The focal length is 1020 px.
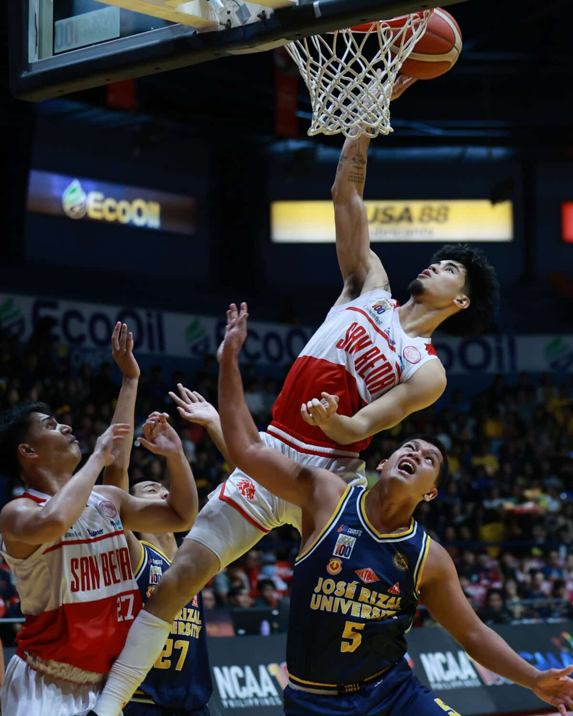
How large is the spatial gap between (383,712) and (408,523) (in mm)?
759

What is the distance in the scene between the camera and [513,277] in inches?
775

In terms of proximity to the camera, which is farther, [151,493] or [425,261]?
[425,261]

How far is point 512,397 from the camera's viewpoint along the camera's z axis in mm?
17078

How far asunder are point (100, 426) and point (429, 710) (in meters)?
8.20

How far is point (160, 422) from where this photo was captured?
14.8 ft

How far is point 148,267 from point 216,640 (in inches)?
405

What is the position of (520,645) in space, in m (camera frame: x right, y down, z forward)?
(2.20, 2.71, 9.60)

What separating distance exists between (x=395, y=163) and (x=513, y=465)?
711 cm

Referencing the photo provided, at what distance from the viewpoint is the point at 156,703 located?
4684 mm

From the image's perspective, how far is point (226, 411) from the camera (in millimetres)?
4066

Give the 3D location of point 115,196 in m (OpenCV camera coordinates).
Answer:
(-2.88, -2.72, 17.12)

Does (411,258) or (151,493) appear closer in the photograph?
(151,493)

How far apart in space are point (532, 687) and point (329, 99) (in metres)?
2.82

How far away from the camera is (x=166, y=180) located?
18.0 meters

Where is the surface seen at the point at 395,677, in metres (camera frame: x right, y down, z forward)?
(0.43, 1.27, 4.06)

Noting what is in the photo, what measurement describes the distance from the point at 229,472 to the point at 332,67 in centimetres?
802

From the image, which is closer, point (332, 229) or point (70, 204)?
point (70, 204)

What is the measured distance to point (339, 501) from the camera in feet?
13.8

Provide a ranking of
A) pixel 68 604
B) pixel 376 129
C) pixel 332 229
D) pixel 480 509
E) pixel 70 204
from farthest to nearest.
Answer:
pixel 332 229 > pixel 70 204 > pixel 480 509 > pixel 376 129 > pixel 68 604

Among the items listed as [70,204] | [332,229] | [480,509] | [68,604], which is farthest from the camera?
[332,229]

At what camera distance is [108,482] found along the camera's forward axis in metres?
4.79

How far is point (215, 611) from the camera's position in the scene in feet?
27.6
